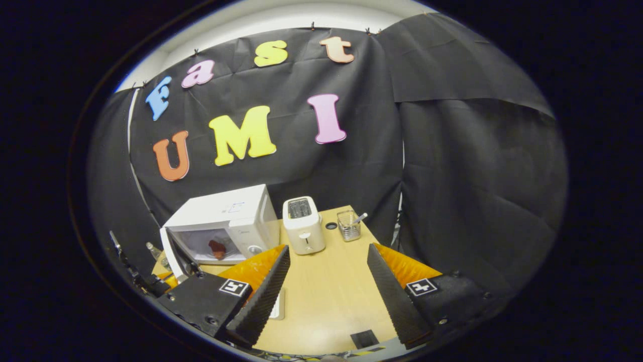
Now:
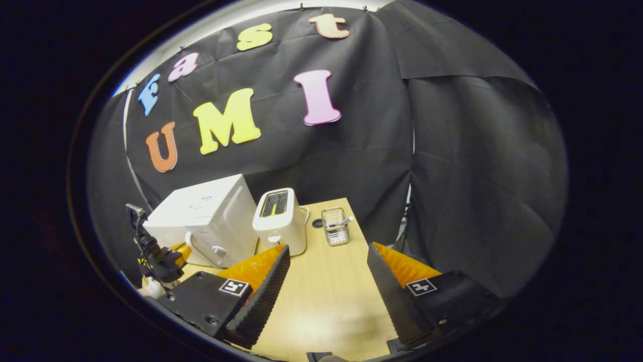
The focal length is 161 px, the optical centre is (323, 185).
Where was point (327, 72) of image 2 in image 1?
[335, 97]
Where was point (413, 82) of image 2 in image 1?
[404, 105]
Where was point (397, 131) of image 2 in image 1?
[390, 148]
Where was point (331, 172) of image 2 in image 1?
[337, 183]
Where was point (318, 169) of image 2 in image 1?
[326, 181]
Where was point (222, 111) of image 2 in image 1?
[239, 126]
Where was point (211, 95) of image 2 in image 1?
[228, 109]
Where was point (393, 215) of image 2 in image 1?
[388, 220]
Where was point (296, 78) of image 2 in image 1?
[309, 100]
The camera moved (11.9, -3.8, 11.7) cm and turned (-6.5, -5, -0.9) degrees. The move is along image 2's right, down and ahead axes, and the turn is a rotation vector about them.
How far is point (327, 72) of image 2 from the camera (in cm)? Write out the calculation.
Match in image 1: (335, 97)
Lens distortion: too large to triangulate
Estimated depth ≈ 56.6 cm
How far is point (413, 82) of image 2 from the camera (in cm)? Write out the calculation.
Match in image 1: (404, 105)
Lens distortion: too large to triangulate
Estimated depth ≈ 53.0 cm
